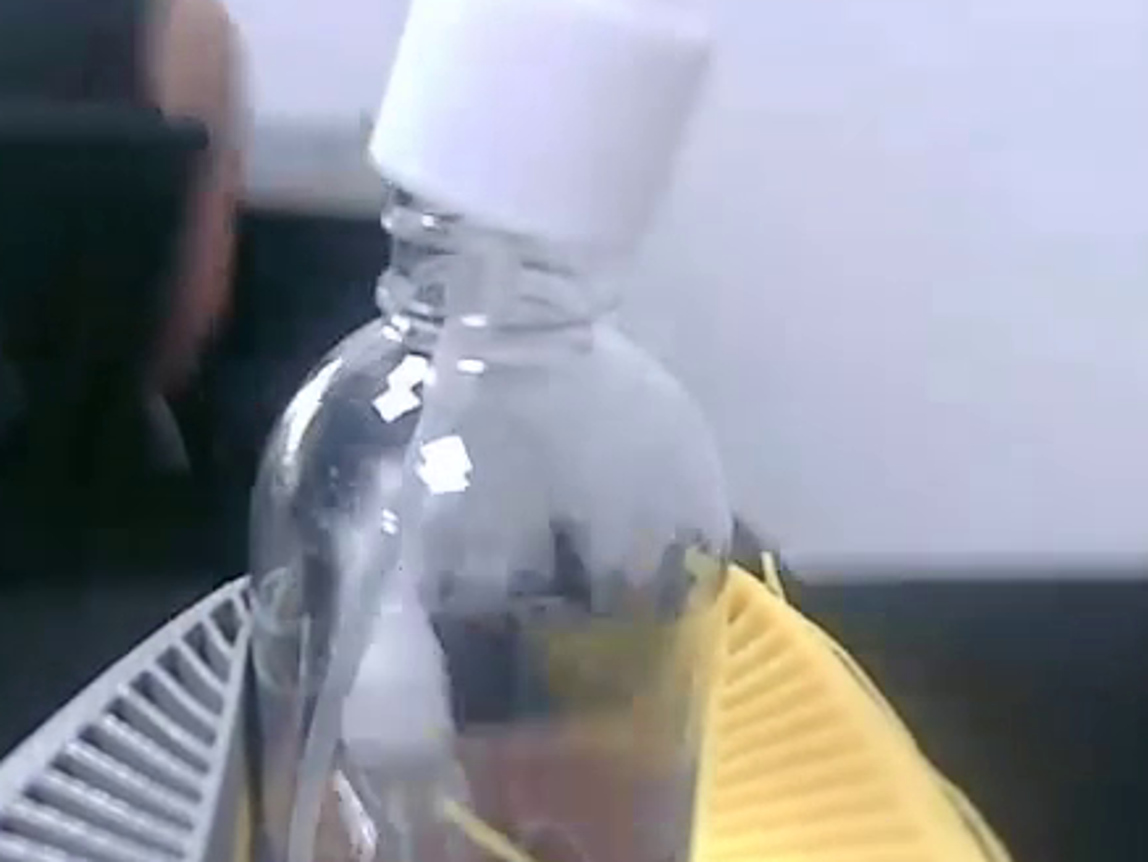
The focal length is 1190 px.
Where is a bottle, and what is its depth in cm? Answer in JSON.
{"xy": [492, 505], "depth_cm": 9.5}
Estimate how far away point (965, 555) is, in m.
1.016
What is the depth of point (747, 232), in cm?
131.2
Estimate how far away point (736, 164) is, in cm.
132.6
